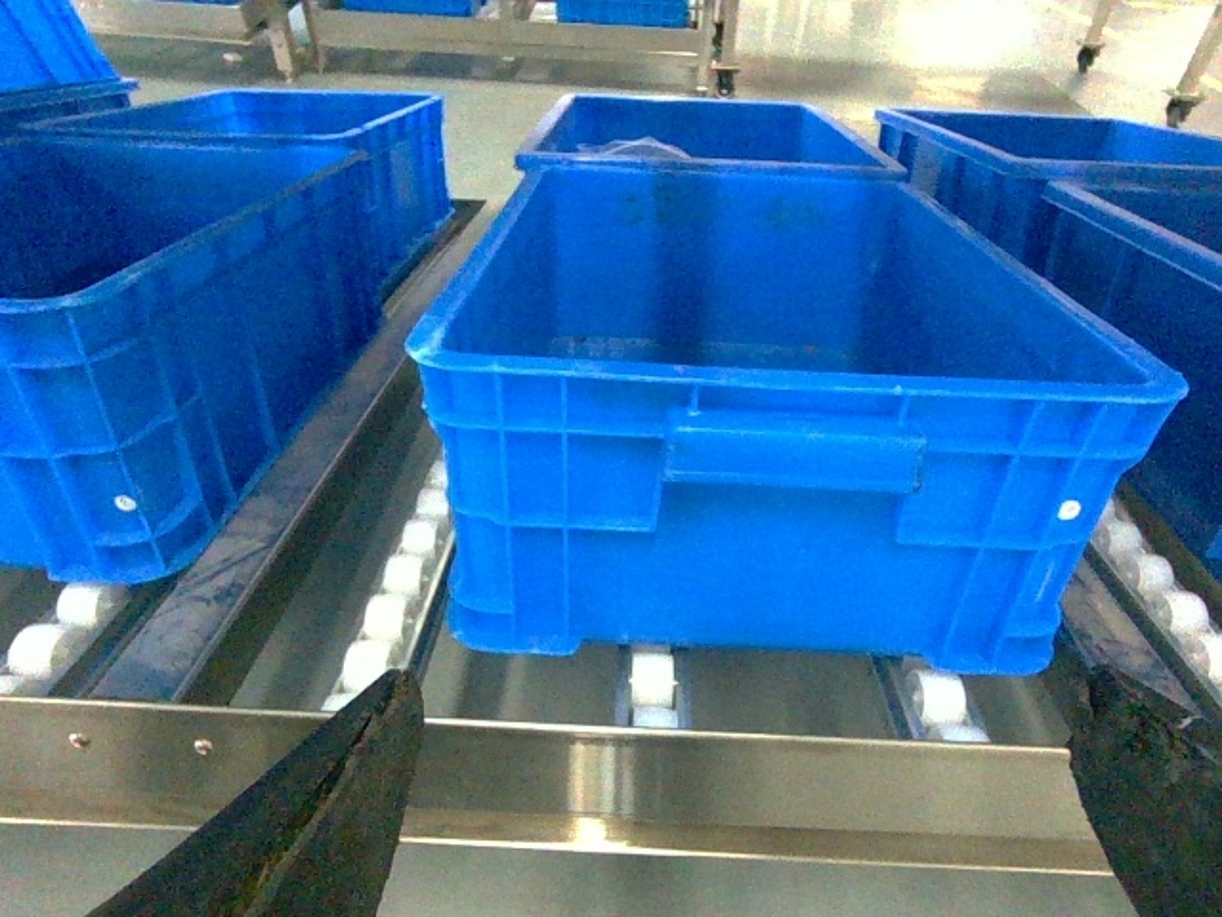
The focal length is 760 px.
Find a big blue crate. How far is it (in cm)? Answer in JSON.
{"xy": [749, 409], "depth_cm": 31.1}
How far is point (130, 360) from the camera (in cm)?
38.4
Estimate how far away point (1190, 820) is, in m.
0.078
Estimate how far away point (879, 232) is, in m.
0.697
